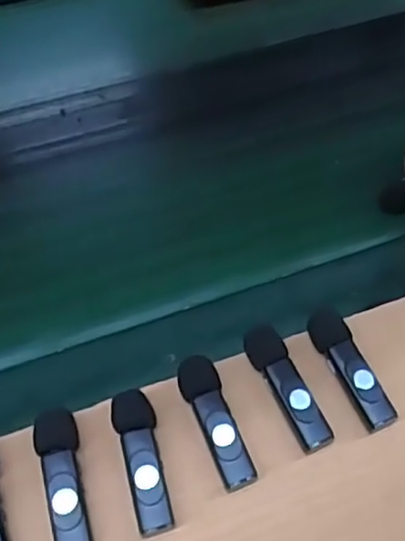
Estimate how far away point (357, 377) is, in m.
0.308
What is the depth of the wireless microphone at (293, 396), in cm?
30.8
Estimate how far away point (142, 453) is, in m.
0.282
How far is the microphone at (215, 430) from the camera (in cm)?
29.9
